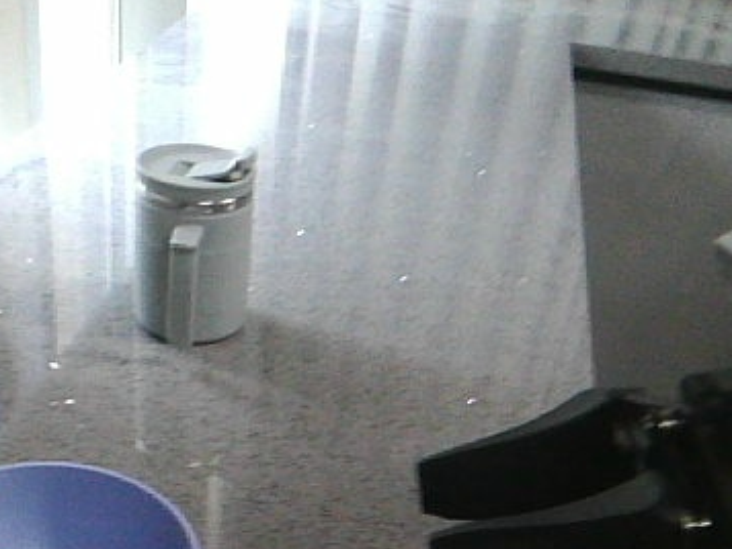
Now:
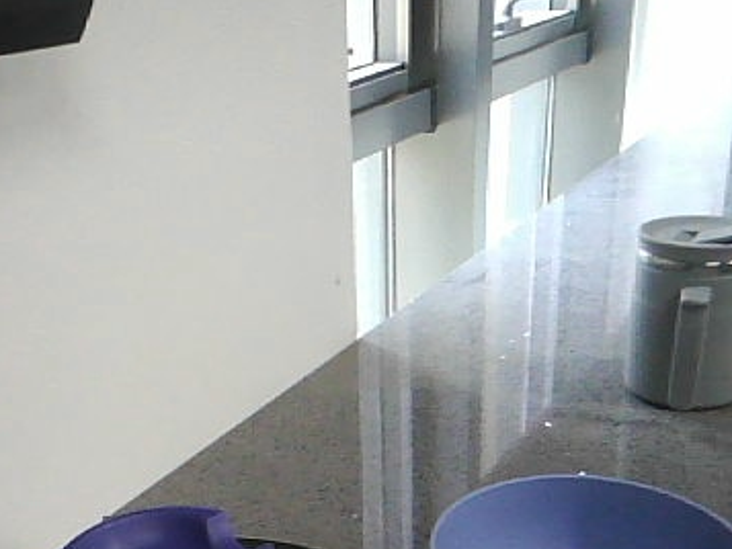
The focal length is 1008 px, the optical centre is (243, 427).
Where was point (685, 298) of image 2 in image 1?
[175, 240]
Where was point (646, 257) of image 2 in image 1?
[143, 190]
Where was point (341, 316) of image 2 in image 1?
out of view
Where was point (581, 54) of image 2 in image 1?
out of view
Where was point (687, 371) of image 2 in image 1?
[188, 309]
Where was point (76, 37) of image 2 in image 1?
out of view
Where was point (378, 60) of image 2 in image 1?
out of view
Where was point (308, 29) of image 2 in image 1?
out of view
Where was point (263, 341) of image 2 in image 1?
out of view
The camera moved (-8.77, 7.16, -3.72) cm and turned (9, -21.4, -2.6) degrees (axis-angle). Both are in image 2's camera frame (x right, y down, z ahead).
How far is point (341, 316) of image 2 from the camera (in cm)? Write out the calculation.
Same point in image 1: out of view, so can't triangulate
Estimated depth ≈ 87.9 cm
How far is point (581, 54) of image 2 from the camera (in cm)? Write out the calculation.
Same point in image 1: out of view, so can't triangulate
Estimated depth ≈ 225.6 cm
